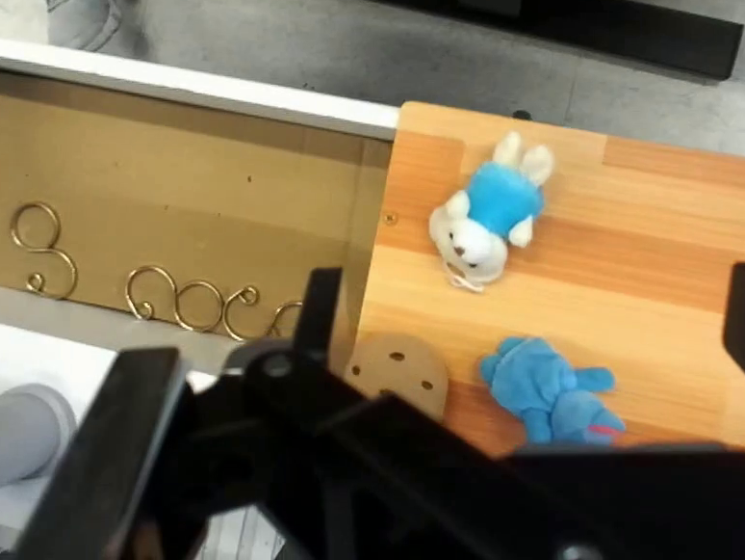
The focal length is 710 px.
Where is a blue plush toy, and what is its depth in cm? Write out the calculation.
Pixel: (542, 389)
Edges: (491, 390), (606, 390)
Apparent size = 606 − 491 = 115 px
Physical size ≈ 5.7 cm
Depth = focal length × physical size / apparent size = 710 × 5.7 / 115 = 35.2 cm
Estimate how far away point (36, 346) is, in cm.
41.7
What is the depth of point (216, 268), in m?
0.476
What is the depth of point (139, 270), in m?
0.483
